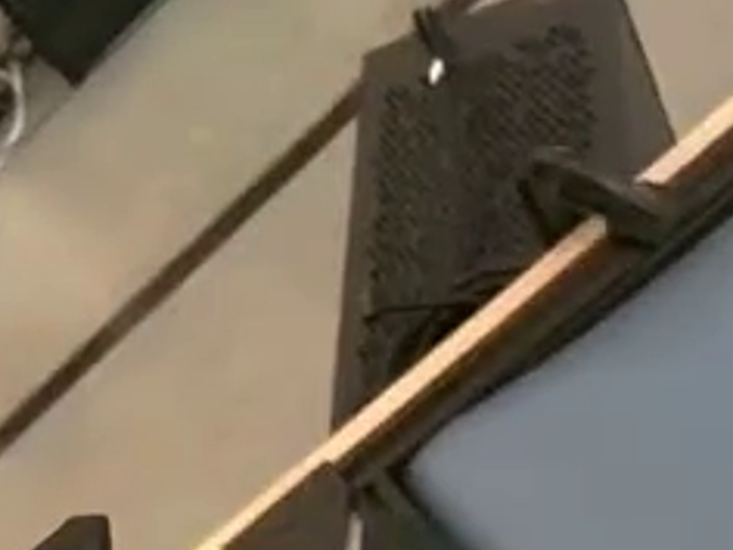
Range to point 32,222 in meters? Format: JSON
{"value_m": 2.30}
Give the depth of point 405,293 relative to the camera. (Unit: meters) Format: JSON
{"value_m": 0.82}
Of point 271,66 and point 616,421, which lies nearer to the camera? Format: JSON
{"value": "point 616,421"}
